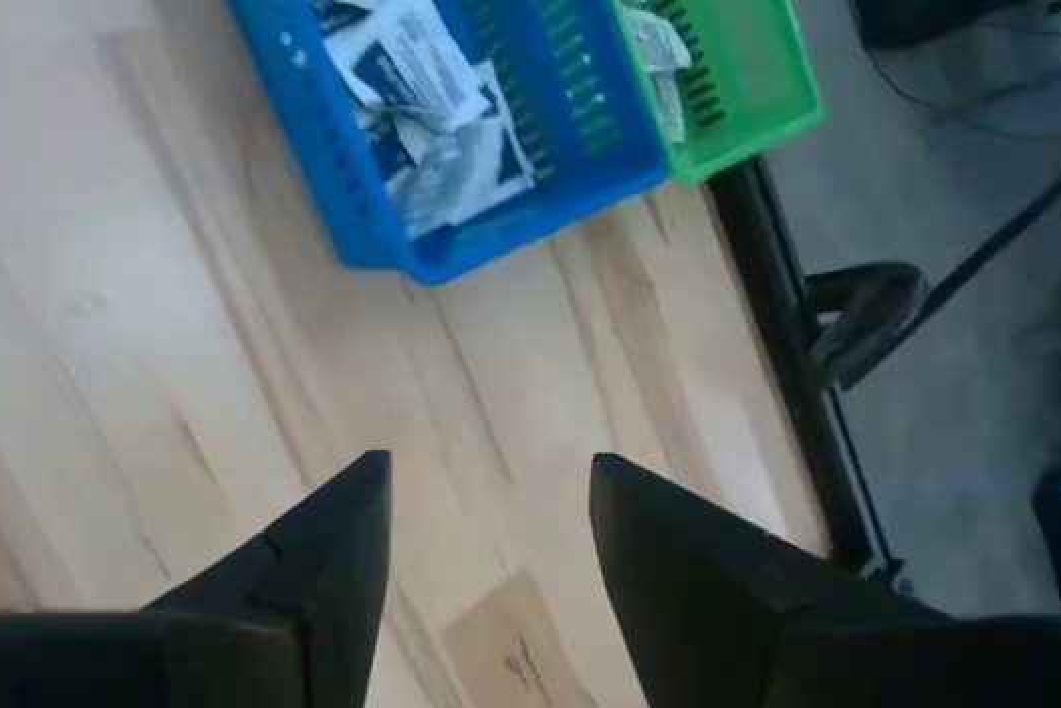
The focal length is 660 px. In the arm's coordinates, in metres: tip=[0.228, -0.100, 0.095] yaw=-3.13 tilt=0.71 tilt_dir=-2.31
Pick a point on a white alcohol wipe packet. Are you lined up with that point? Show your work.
White alcohol wipe packet: at (410, 77)
Going straight down, the gripper lands at: (291, 467)
Error right in the picture ≈ 0.032 m
Error up in the picture ≈ 0.131 m
Picture right, in the arm's axes = (cos(yaw), sin(yaw)) = (cos(-3.13), sin(-3.13)) = (-1.000, -0.012)
Picture up, in the arm's axes = (-sin(yaw), cos(yaw)) = (0.012, -1.000)
Move = error right * picture right + error up * picture up = 0.032 * (-1.000, -0.012) + 0.131 * (0.012, -1.000) = (-0.030, -0.131) m
Goal = tip + move = (0.228, -0.100) + (-0.030, -0.131) = (0.198, -0.231) m
Distance to move = sqrt((-0.030)^2 + (-0.131)^2) = 0.134 m
Lined up (within 0.02 m)? 0.134 >= 0.02, so no
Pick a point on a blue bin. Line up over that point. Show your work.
Blue bin: at (553, 47)
Going straight down, the gripper lands at: (291, 467)
Error right in the picture ≈ 0.078 m
Error up in the picture ≈ 0.146 m
Picture right, in the arm's axes = (cos(yaw), sin(yaw)) = (cos(-3.13), sin(-3.13)) = (-1.000, -0.012)
Picture up, in the arm's axes = (-sin(yaw), cos(yaw)) = (0.012, -1.000)
Move = error right * picture right + error up * picture up = 0.078 * (-1.000, -0.012) + 0.146 * (0.012, -1.000) = (-0.076, -0.147) m
Goal = tip + move = (0.228, -0.100) + (-0.076, -0.147) = (0.152, -0.247) m
Distance to move = sqrt((-0.076)^2 + (-0.147)^2) = 0.165 m
Lined up already (within 0.02 m)? 0.165 >= 0.02, so no
